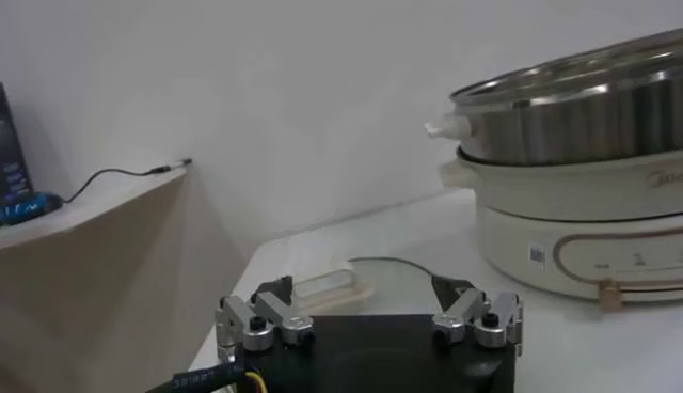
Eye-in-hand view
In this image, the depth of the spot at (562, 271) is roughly 337 millimeters.
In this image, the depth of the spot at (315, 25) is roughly 681 millimeters.
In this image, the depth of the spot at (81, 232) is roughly 813 millimeters.
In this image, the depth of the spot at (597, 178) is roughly 290 millimeters.
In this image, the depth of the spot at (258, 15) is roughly 679 millimeters.
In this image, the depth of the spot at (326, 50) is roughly 693 millimeters.
